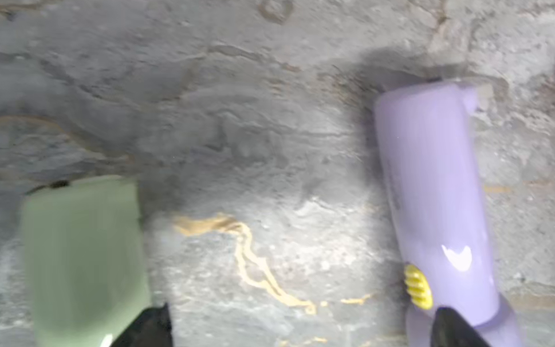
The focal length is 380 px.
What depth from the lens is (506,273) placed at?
19.3 cm

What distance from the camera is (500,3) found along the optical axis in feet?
0.55

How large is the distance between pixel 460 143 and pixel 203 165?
4.13 inches

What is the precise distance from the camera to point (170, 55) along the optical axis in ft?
0.52

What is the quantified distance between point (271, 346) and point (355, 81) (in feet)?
0.39

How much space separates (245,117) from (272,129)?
1.3 centimetres

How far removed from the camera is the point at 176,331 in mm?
179

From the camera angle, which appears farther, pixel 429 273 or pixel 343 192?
pixel 343 192

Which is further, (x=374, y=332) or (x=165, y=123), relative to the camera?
(x=374, y=332)

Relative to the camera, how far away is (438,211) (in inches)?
5.84

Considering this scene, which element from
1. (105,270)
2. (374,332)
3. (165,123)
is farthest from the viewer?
(374,332)

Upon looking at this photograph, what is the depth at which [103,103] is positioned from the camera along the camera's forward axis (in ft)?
0.52

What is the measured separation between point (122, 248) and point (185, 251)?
0.03m

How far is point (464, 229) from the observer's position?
0.488ft

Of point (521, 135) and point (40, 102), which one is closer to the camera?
point (40, 102)

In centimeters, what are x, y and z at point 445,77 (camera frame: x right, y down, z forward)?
(7.9, -4.3, 17.2)

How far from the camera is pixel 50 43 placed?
0.15m

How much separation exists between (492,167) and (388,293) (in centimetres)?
7.6

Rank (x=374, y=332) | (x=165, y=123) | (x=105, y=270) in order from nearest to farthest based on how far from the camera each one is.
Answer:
(x=105, y=270)
(x=165, y=123)
(x=374, y=332)

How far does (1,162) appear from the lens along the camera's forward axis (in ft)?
0.53

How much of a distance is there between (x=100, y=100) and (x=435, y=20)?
150 millimetres

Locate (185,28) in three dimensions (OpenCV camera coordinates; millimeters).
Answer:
(-38, -57, 156)

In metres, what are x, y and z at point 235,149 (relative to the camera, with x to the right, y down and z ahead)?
(-0.018, -0.011, 0.168)
